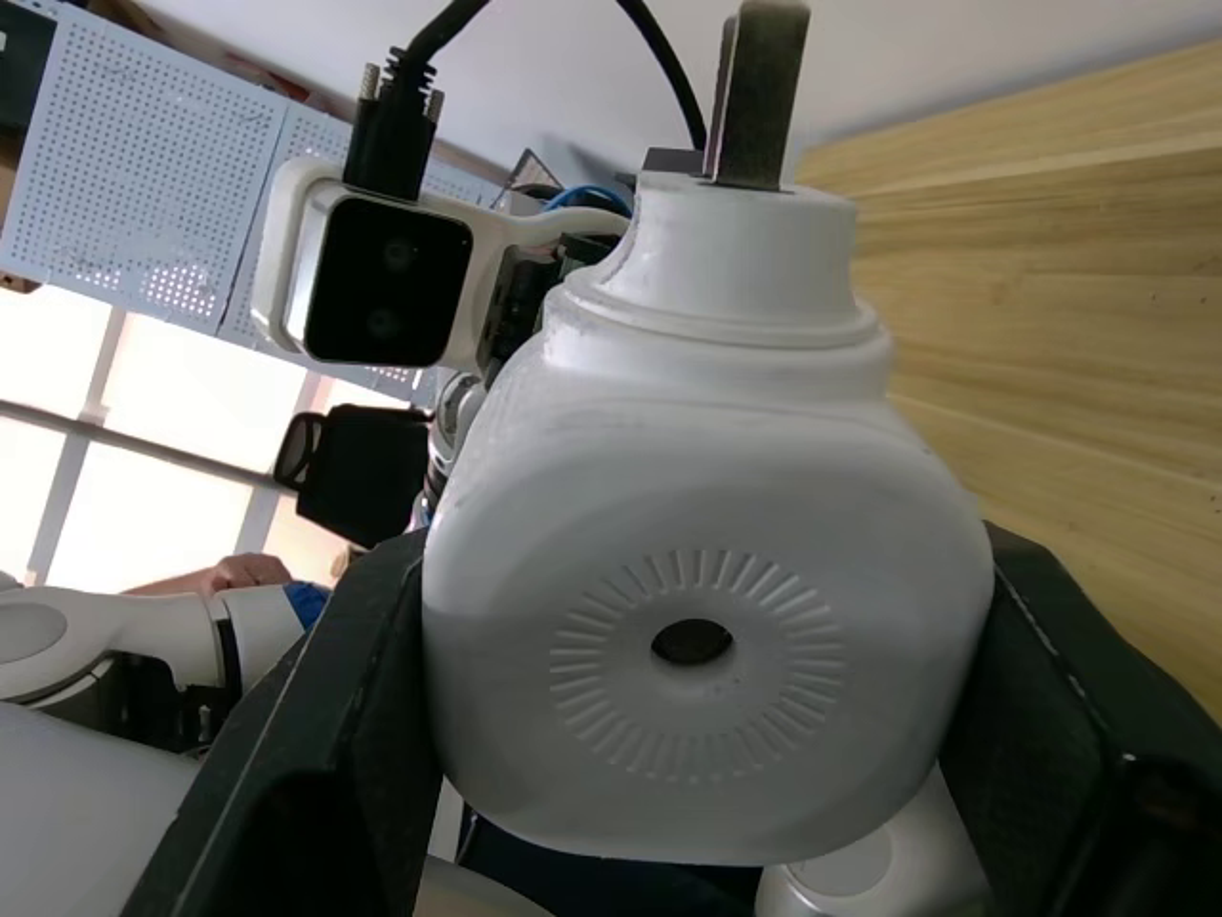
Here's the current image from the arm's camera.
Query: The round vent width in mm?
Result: about 30 millimeters
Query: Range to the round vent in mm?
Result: about 78 millimeters
